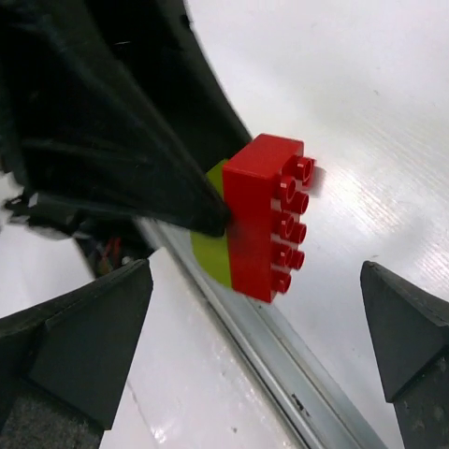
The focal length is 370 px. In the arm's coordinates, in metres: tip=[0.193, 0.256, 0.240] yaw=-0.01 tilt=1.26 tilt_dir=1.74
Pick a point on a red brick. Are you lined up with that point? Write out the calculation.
Red brick: at (261, 215)
Going straight down, the gripper lands at: (254, 268)
Error right in the image ≈ 0.015 m
Error up in the image ≈ 0.014 m
Image right, in the arm's axes = (cos(yaw), sin(yaw)) = (cos(-0.01), sin(-0.01)) = (1.000, -0.010)
Image up, in the arm's axes = (-sin(yaw), cos(yaw)) = (0.010, 1.000)
Move = error right · image right + error up · image up = 0.015 · (1.000, -0.010) + 0.014 · (0.010, 1.000) = (0.015, 0.014) m
Target = tip + move = (0.193, 0.256) + (0.015, 0.014) = (0.208, 0.270) m
Distance to move = √(0.015² + 0.014²) = 0.021 m
Lined up (within 0.02 m)? 0.021 ≥ 0.02, so no
